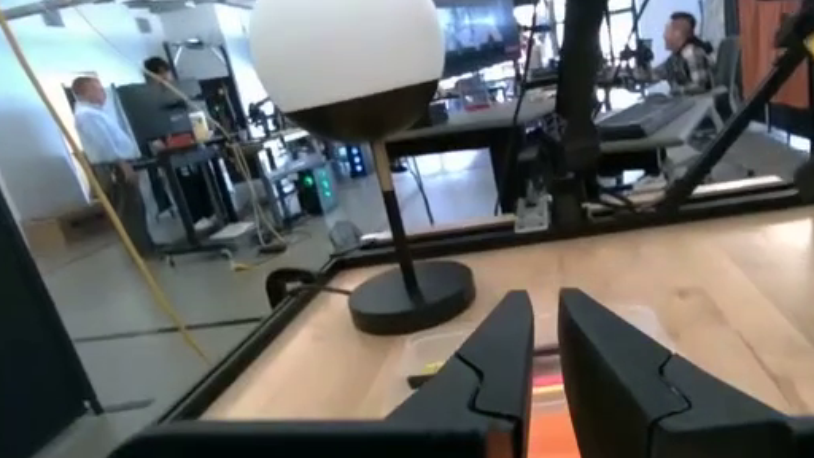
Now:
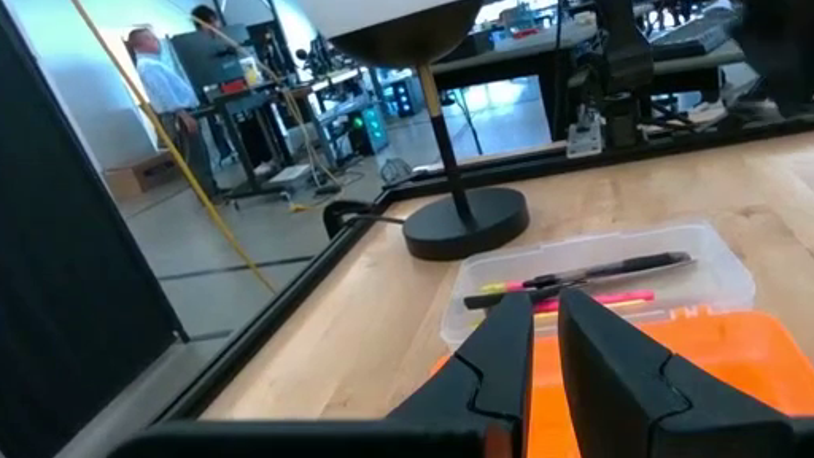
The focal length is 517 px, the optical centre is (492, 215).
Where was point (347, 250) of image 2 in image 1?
[289, 321]
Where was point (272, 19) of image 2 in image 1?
[227, 75]
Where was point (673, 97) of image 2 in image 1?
[618, 174]
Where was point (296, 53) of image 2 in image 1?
[249, 109]
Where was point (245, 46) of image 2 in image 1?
[196, 101]
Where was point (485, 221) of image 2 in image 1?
[432, 296]
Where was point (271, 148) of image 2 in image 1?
[214, 204]
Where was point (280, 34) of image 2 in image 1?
[234, 90]
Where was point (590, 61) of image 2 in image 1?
[541, 138]
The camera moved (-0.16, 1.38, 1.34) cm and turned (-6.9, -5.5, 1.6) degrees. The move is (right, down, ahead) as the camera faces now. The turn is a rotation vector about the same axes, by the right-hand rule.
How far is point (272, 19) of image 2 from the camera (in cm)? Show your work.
In image 1: (227, 75)
Lens distortion: small
With the camera's turn undone = (227, 75) rotated by (6.9, 5.5, -1.6) degrees = (273, 20)
Disparity in x = 273 - 272 = 1 px, too small to triangulate
Estimated depth: about 441.8 cm
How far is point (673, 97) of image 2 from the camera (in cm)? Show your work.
In image 1: (618, 174)
Lens distortion: small
With the camera's turn undone = (618, 174) rotated by (6.9, 5.5, -1.6) degrees = (673, 104)
Disparity in y = 104 - 97 = 7 px, too small to triangulate
Estimated depth: about 103.1 cm
